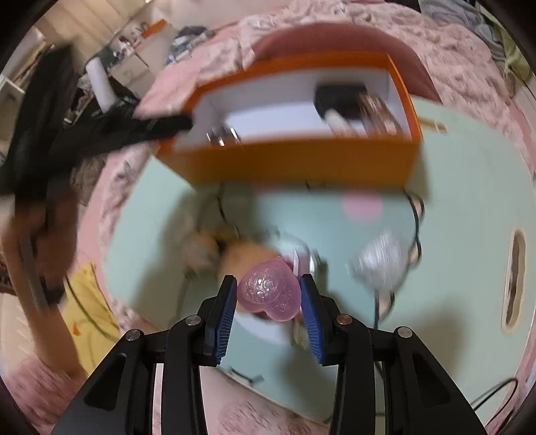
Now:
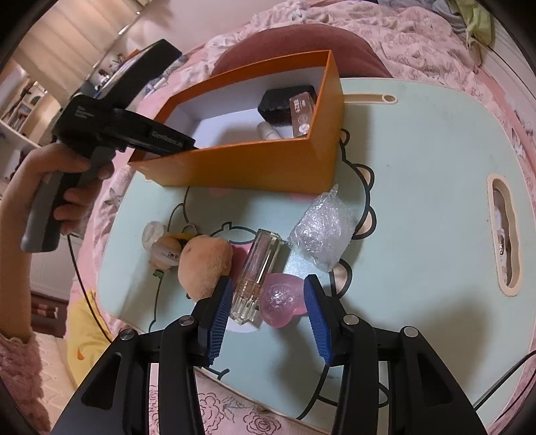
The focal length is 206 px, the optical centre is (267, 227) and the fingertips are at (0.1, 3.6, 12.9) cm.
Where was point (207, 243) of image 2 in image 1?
[251, 247]
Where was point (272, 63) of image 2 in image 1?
[332, 59]
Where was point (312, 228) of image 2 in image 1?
[375, 259]
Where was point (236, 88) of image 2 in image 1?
[285, 77]
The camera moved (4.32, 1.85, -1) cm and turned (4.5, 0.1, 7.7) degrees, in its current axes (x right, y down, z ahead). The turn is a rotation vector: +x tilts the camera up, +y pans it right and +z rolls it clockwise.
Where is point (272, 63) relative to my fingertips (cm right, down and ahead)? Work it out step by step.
In image 1: (332, 59)
Lens distortion: too large to triangulate
Depth: about 17.1 cm
Right of the camera: about 0.6 cm
Down from the camera: about -17.8 cm
Offset = (right, down, depth) - fingertips = (0.6, -17.8, 17.1) - (0.1, 3.6, 12.9) = (0.5, -21.4, 4.2) cm
Between the fingers? no
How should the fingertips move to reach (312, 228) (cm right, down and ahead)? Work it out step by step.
In image 1: (375, 259)
Lens distortion: too large to triangulate
Depth: about 12.3 cm
Right of the camera = (x - centre x) * depth / focal length = (312 - 267) * 12.3 / 206 = 2.7 cm
Down from the camera = (y - centre y) * depth / focal length = (228 - 227) * 12.3 / 206 = 0.1 cm
Offset = (right, down, depth) - fingertips = (2.7, 0.1, 12.3) - (0.1, 3.6, 12.9) = (2.6, -3.5, -0.6) cm
Between the fingers? no
